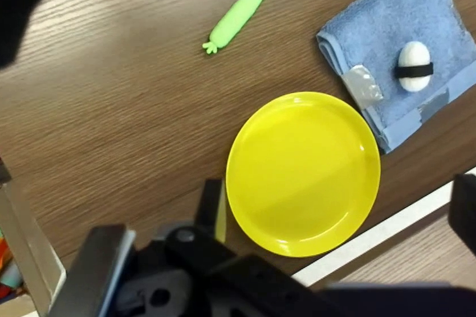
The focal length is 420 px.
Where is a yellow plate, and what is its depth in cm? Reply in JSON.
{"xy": [303, 165], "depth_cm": 47.8}
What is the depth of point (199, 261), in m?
0.100
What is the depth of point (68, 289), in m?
0.087
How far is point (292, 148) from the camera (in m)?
0.472
